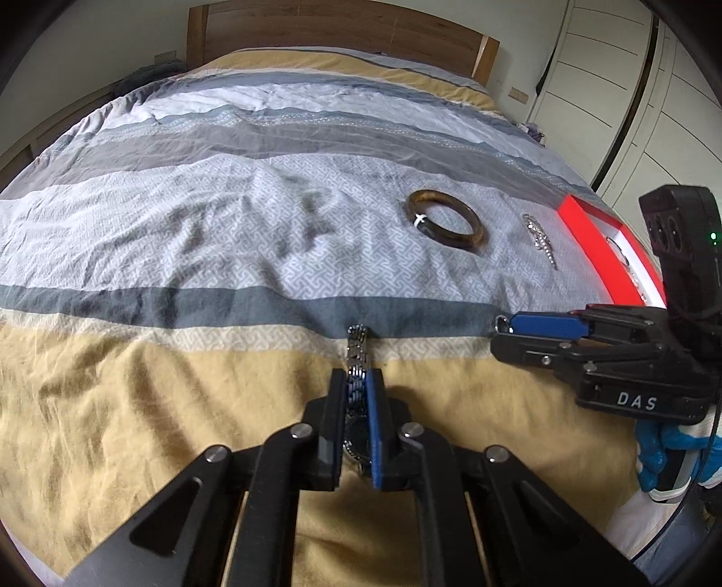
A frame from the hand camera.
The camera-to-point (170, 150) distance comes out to 250 millimeters.
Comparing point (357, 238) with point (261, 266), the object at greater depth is point (357, 238).
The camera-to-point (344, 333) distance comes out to 144 millimeters.
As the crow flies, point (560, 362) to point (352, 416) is 108 millimeters.
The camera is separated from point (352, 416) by 107 millimeters.
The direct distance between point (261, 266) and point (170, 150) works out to 262 millimeters.
